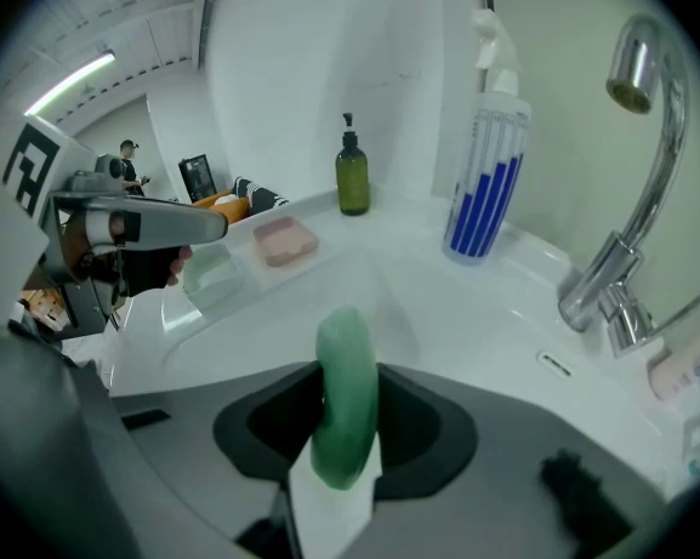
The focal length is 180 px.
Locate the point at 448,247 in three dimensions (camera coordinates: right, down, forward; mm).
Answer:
(124, -39, 211)

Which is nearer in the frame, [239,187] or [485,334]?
[485,334]

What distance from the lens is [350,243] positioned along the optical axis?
0.934 ft

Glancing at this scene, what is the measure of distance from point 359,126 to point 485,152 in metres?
0.296

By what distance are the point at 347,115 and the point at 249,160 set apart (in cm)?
129.7

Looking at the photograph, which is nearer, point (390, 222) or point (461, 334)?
point (461, 334)

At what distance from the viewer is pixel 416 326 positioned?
0.844 feet

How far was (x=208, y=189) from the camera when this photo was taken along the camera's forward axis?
2.151 metres

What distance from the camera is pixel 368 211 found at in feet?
1.169

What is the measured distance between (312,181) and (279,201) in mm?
328

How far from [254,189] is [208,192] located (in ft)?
6.380

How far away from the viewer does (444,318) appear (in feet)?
0.716

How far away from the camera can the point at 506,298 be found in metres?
0.167

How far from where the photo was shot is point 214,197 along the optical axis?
61.43 inches

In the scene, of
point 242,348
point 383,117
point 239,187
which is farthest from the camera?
point 239,187

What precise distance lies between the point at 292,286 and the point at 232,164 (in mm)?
2524

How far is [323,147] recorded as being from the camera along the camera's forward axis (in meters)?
0.428

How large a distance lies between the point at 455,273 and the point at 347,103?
400mm

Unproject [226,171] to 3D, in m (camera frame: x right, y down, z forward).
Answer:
(-2.006, -1.729, 2.345)

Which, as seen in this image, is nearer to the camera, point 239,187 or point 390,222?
point 390,222

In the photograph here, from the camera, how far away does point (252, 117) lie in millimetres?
701

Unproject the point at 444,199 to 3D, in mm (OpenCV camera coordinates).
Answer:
(155, -130, 264)

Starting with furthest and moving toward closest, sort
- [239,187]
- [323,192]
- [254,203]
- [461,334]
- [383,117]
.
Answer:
[239,187] → [254,203] → [323,192] → [383,117] → [461,334]
